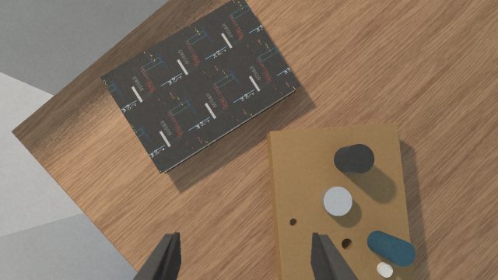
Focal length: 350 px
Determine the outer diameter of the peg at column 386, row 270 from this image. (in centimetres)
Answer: 1.5
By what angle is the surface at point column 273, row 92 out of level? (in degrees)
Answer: 0
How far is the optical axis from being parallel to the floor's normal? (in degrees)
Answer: 6
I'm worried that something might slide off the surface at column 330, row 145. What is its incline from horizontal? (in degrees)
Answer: 0
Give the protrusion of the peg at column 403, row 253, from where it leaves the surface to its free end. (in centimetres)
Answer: 5.8
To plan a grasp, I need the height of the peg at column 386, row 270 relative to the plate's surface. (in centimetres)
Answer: 0.8
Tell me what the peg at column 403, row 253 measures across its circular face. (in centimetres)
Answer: 2.5
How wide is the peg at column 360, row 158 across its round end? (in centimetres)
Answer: 3.1
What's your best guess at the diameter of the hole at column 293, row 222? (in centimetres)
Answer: 0.8
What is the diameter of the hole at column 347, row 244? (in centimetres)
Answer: 1.3
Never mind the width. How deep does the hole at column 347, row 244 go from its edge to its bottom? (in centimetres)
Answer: 1.9
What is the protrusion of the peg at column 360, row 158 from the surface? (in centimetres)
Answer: 4.1
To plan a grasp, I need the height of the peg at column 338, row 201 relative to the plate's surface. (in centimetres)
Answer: 1.7
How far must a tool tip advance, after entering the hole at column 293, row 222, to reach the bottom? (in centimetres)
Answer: 0.7
